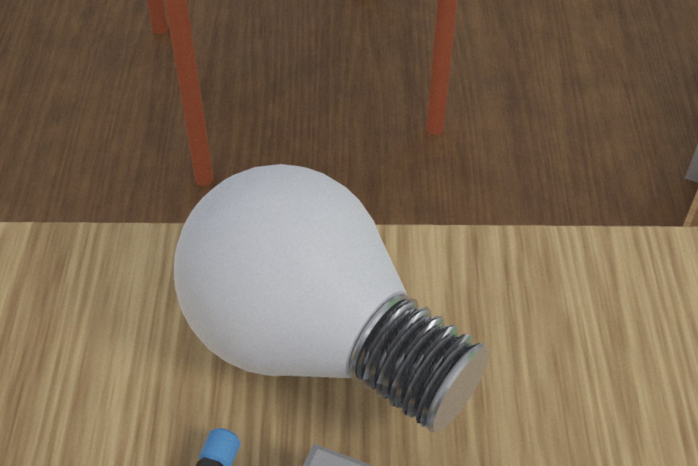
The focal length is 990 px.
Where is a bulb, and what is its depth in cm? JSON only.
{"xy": [315, 294], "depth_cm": 24.0}
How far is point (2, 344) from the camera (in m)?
0.284
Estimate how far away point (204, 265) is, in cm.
24.4
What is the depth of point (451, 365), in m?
0.236
